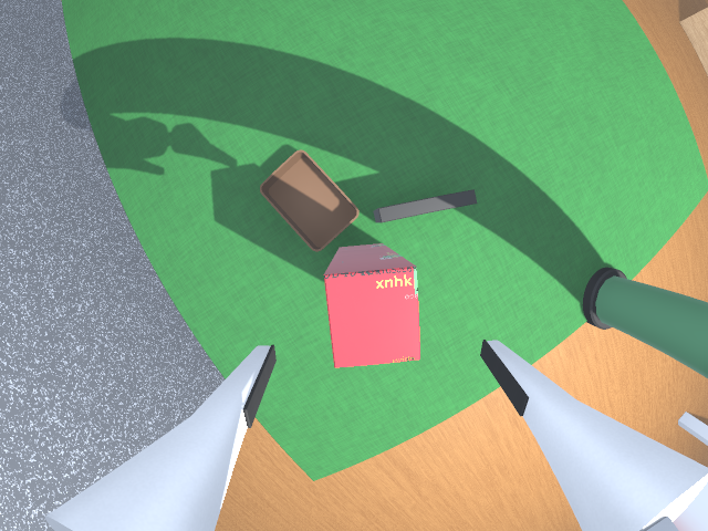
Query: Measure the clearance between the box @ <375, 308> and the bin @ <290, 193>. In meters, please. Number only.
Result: 0.011
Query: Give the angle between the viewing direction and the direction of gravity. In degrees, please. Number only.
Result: 7
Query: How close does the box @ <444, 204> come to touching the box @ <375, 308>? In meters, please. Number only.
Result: 0.023
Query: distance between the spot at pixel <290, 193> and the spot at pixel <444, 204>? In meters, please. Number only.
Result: 0.171
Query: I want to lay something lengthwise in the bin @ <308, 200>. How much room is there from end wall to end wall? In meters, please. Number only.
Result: 0.092
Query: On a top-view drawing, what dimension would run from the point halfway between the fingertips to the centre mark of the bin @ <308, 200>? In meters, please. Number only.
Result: 0.092
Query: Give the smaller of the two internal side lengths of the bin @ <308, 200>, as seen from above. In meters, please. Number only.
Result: 0.060
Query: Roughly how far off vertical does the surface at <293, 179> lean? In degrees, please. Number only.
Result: 90
